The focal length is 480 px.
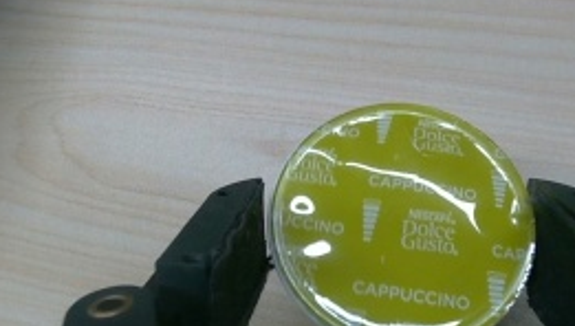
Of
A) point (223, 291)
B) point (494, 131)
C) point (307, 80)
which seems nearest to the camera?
point (223, 291)

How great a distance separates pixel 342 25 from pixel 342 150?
8.9 centimetres

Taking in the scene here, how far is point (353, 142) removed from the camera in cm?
8.5

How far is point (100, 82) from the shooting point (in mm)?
172

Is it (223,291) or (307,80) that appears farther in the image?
(307,80)

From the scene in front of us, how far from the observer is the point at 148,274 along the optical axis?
138mm

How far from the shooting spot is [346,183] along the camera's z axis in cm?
8.3

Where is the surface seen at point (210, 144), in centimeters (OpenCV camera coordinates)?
(-2.3, -0.6, 15.2)

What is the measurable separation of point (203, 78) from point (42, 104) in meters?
0.055

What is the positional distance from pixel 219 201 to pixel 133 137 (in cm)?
8.1

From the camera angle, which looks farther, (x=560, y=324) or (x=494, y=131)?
(x=494, y=131)

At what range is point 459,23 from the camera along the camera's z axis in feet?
0.499

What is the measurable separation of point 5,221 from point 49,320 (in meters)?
0.036

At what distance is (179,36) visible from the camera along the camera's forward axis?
174 mm

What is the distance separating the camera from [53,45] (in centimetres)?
18.4

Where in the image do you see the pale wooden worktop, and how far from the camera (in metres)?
(569, 49), 0.139 metres

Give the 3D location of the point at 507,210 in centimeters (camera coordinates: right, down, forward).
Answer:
(3.8, 0.8, 7.8)

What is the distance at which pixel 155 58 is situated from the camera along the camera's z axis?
17.2 centimetres
